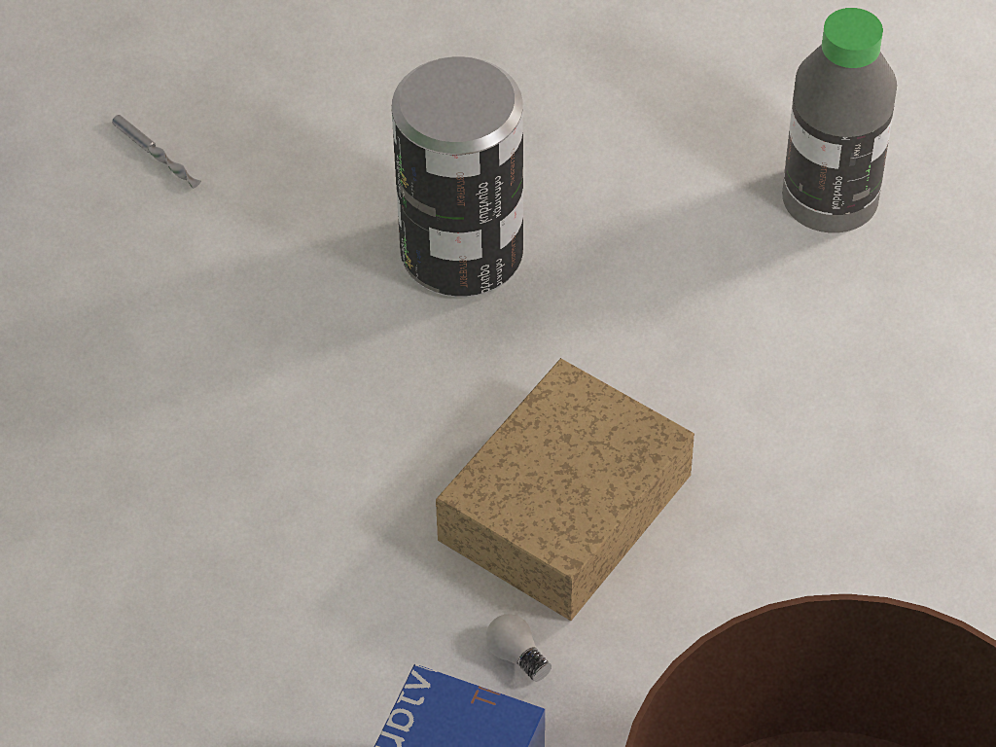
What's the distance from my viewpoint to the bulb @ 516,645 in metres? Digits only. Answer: 1.27
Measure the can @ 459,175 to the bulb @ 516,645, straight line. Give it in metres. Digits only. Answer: 0.24
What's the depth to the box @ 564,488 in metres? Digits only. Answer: 1.30
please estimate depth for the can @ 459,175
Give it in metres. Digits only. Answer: 1.34
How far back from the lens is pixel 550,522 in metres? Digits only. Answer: 1.29
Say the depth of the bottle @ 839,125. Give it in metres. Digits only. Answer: 1.38
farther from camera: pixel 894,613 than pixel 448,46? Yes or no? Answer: No.
